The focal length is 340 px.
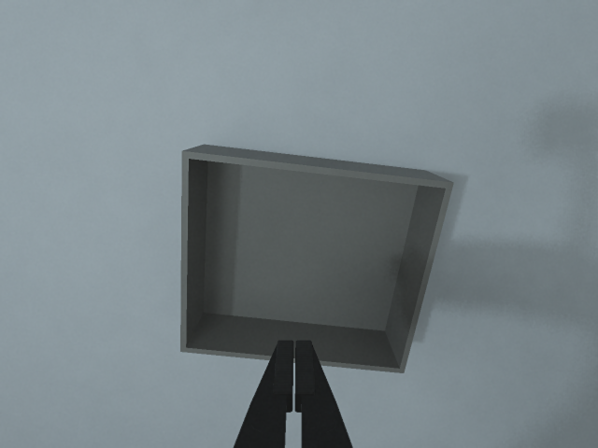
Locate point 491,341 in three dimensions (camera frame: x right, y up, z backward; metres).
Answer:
(0.189, -0.115, -0.330)

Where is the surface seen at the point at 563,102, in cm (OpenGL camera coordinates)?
(20.7, 9.5, -26.2)

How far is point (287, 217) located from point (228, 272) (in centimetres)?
7.5

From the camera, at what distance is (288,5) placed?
24.2 centimetres

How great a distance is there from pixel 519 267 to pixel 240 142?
0.893 ft

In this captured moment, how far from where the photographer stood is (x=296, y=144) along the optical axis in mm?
272

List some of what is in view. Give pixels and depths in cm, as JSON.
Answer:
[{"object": "bin", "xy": [306, 255], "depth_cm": 29.9}]

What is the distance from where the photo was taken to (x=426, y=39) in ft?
0.815

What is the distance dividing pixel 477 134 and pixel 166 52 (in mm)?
250

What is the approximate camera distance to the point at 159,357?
33.7cm

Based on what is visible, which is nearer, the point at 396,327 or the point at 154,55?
the point at 154,55

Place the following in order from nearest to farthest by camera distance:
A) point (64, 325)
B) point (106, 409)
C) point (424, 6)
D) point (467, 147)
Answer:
point (424, 6) → point (467, 147) → point (64, 325) → point (106, 409)

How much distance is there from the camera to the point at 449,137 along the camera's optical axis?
27.0 centimetres

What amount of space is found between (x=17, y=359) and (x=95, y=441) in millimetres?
125

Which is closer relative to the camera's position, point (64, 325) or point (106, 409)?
point (64, 325)

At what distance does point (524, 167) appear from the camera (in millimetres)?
277

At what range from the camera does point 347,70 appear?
255 millimetres

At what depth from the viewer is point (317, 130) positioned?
10.58 inches
